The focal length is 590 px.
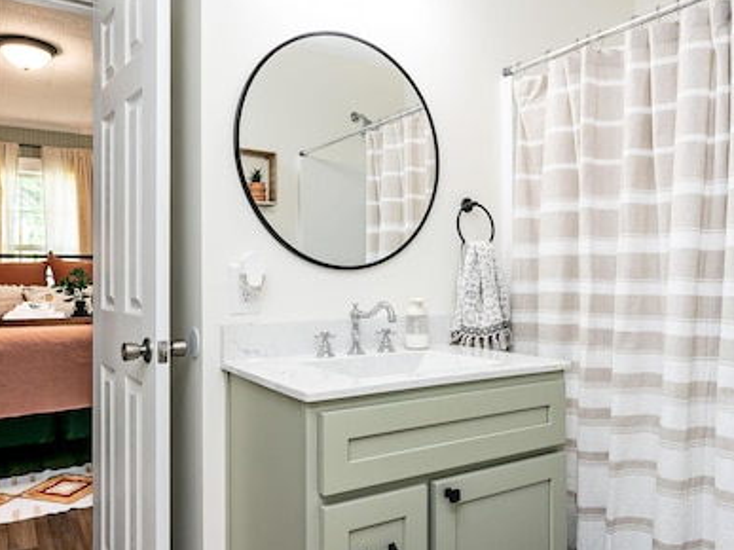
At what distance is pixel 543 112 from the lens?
210cm

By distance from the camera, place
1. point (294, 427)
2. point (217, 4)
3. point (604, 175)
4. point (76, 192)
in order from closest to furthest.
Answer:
point (294, 427)
point (217, 4)
point (604, 175)
point (76, 192)

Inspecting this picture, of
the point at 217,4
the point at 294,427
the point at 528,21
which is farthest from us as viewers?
the point at 528,21

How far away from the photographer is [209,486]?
1594 mm

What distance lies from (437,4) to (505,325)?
1.15 meters

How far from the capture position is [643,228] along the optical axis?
5.88 feet

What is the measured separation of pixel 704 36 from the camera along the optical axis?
1.65 m

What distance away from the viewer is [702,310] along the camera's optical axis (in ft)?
5.45

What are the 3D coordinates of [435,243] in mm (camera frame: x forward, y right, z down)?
(2062, 232, -109)

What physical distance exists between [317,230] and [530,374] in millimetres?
740

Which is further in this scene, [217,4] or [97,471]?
[97,471]

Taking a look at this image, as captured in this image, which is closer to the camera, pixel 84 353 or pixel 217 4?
pixel 217 4

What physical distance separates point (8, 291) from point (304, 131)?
13.1 ft

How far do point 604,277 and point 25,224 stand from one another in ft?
18.0

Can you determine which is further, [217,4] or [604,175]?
[604,175]

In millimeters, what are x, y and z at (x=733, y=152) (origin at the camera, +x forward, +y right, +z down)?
(1582, 939, -316)

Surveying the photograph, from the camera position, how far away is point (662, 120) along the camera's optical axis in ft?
5.70

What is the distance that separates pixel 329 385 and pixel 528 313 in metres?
1.03

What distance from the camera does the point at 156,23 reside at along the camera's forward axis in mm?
1433

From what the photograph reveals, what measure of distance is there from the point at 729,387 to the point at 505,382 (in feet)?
1.87

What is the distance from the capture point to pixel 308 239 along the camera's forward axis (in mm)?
1781

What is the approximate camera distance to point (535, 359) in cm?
172

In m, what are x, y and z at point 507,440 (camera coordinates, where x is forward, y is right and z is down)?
(1.54, 0.36, 0.43)
